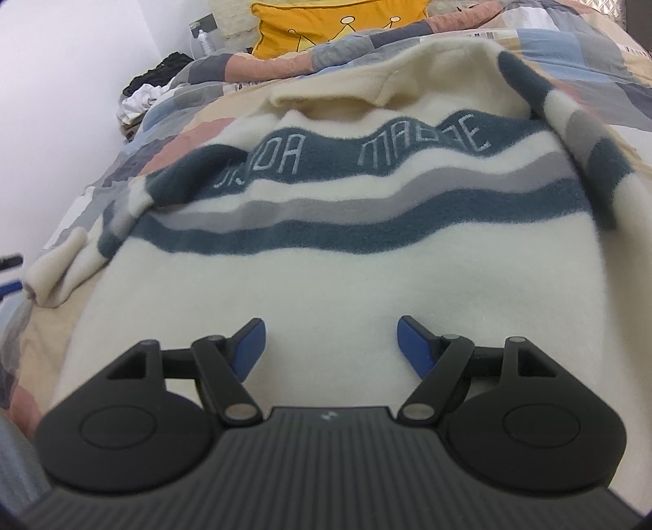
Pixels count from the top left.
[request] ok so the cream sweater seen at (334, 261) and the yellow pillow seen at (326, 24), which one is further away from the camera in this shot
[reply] The yellow pillow is more distant.
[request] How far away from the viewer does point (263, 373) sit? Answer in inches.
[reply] 6.3 in from the camera.
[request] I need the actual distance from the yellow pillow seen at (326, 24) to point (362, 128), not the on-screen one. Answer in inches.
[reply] I'd say 30.2 in.
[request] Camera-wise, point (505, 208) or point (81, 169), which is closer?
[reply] That would be point (505, 208).
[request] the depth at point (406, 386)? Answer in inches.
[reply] 5.1 in.
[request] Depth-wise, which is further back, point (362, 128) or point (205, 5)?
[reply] Point (205, 5).
